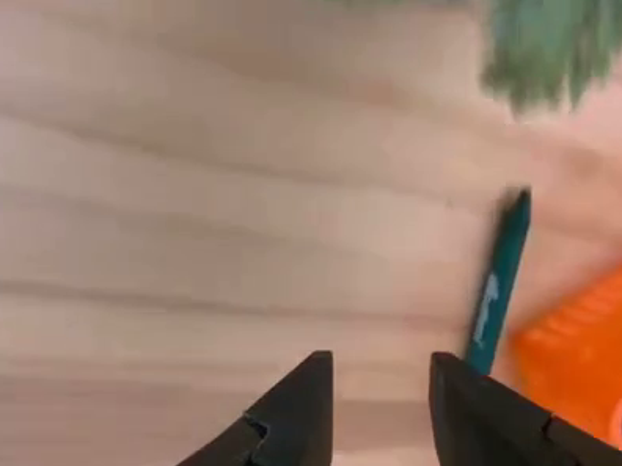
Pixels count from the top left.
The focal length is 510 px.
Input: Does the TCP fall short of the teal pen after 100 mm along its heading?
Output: no
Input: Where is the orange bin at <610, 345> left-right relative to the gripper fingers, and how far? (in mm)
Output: 68 right
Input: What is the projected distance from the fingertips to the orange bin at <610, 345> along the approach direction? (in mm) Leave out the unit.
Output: 37
